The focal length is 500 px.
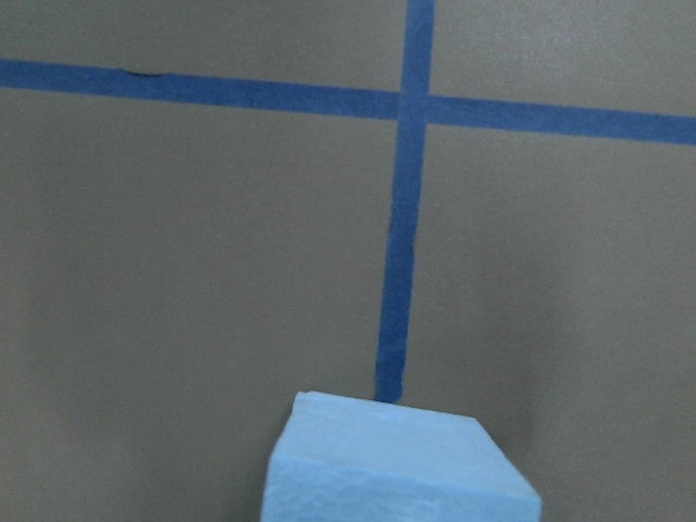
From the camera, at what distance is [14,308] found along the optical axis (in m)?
0.175

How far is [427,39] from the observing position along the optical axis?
0.576 feet

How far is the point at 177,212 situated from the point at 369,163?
0.226ft

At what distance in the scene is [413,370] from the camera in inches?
6.74

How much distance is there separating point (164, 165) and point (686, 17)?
0.623ft

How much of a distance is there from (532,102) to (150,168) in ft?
0.443

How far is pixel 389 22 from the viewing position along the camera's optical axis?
176 mm

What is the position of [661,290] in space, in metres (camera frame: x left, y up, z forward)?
(-0.107, -0.011, 0.170)

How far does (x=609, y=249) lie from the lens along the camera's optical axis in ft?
0.562

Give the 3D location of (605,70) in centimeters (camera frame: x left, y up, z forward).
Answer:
(-8.9, 6.6, 17.4)

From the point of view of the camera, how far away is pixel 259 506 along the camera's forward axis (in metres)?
0.170

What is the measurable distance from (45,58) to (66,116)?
23mm

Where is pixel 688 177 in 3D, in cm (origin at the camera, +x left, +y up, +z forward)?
(-11.7, 2.8, 17.2)

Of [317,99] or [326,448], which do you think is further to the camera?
[317,99]

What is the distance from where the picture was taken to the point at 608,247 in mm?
171

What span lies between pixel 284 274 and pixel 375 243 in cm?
3.3

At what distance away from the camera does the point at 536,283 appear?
0.171 meters

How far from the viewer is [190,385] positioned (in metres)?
0.172

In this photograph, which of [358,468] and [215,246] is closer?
[358,468]

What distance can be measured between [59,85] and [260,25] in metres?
0.075
